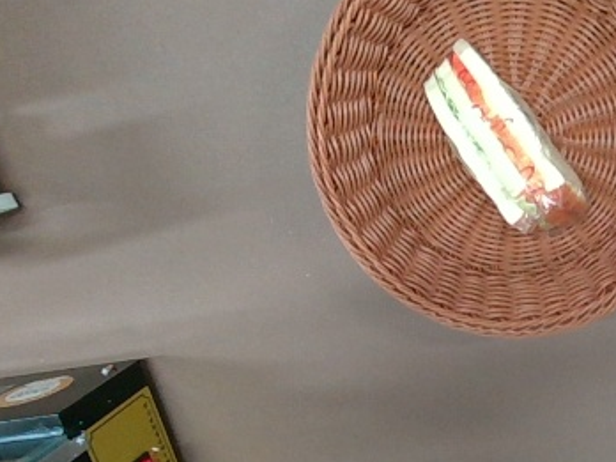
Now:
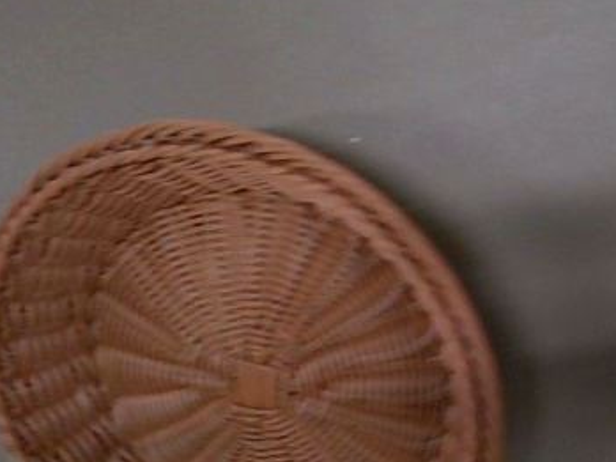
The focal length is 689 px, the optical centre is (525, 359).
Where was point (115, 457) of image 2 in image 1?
[387, 211]
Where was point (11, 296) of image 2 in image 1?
[341, 59]
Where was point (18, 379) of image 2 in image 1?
[334, 133]
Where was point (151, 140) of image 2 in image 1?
out of view
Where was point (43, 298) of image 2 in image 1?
[356, 66]
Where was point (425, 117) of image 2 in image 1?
out of view
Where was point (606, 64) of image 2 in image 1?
out of view
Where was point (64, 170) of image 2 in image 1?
out of view
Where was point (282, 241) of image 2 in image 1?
[539, 17]
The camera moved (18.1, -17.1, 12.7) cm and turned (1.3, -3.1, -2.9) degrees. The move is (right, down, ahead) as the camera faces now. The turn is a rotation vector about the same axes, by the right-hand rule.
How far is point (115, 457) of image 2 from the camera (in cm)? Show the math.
Match in image 1: (387, 211)
Lens distortion: small
Without the rotation = (387, 211) rotated by (-1.3, 3.1, 2.9) degrees = (433, 223)
Parallax in x = 433 − 115 = 318 px
Pixels from centre = 433 − 525 = -92 px
Depth = (focal length × move right − pixels from centre × move ahead) / parallax = (689 × 18.1 − (-92) × 12.7) / 318 = (12470.9 − (-1168.4)) / 318 = 13639.3 / 318 = 42.9 cm
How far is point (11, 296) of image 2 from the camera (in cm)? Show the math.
Match in image 1: (341, 59)
Lens distortion: small
Without the rotation = (341, 59) rotated by (-1.3, 3.1, 2.9) degrees = (397, 73)
Parallax in x = 397 − 11 = 386 px
Pixels from centre = 397 − 525 = -128 px
Depth = (focal length × move right − pixels from centre × move ahead) / parallax = (689 × 18.1 − (-128) × 12.7) / 386 = (12470.9 − (-1625.6)) / 386 = 14096.5 / 386 = 36.5 cm
